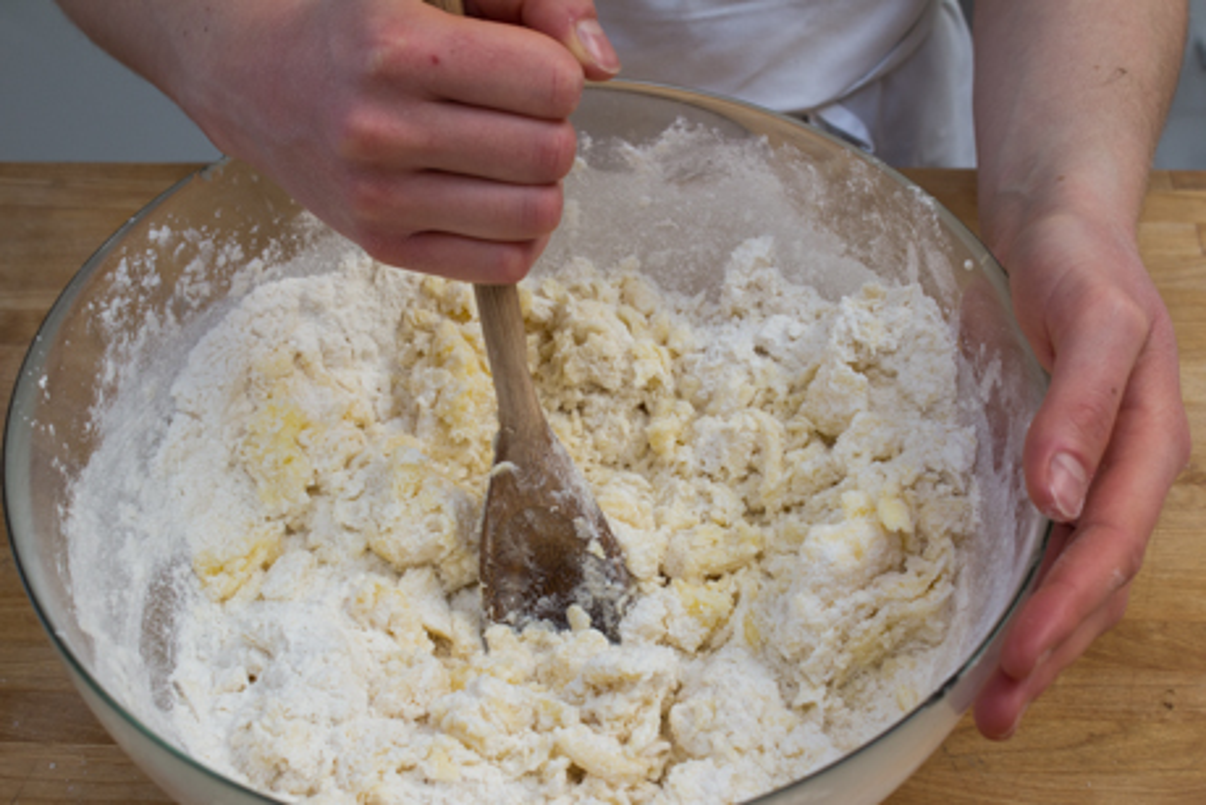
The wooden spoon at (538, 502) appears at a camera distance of 0.535 m.
